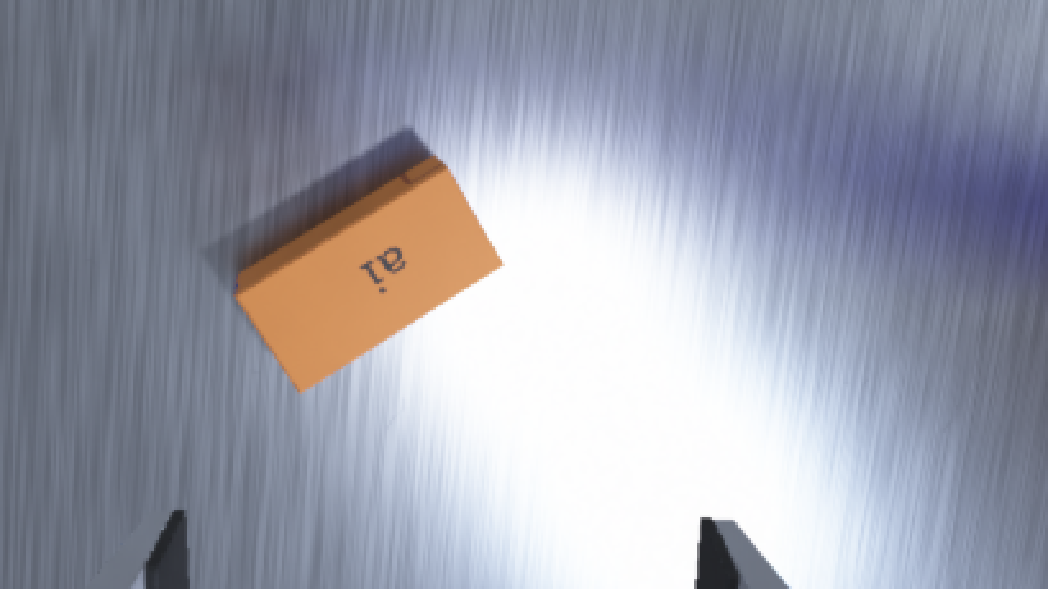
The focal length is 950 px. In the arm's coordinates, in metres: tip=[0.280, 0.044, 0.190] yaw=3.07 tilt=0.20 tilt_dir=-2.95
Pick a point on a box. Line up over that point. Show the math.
Box: pixel (367, 272)
Spot straight below the gripper: (348, 277)
Gap right in the picture ≈ 0.006 m
Gap up in the picture ≈ 0.001 m
Picture right, in the arm's axes = (cos(yaw), sin(yaw)) = (cos(3.07), sin(3.07)) = (-0.997, 0.072)
Picture up, in the arm's axes = (-sin(yaw), cos(yaw)) = (-0.072, -0.997)
Move = gap right * picture right + gap up * picture up = 0.006 * (-0.997, 0.072) + 0.001 * (-0.072, -0.997) = (-0.006, -0.001) m
Goal = tip + move = (0.280, 0.044) + (-0.006, -0.001) = (0.274, 0.043) m
Distance to move = sqrt((-0.006)^2 + (-0.001)^2) = 0.006 m
Lined up already (within 0.02 m)? 0.006 < 0.02, so yes
